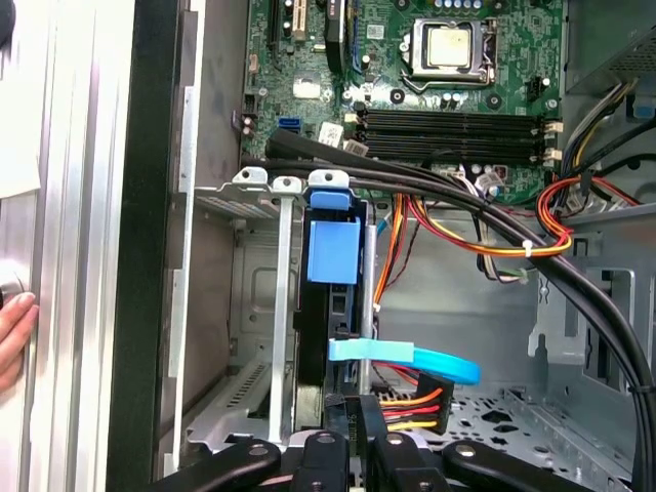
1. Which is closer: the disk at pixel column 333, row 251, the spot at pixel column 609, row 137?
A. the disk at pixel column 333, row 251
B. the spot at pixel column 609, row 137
A.
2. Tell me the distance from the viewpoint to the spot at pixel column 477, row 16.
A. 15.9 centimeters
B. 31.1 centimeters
B.
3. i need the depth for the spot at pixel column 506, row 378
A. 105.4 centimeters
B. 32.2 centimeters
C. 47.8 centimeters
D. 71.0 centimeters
B.
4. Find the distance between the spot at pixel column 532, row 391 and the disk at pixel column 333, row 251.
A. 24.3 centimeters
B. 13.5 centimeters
A.
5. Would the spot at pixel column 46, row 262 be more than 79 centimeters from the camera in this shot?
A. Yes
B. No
B.
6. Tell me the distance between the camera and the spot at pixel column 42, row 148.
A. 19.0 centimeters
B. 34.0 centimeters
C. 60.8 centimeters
B.
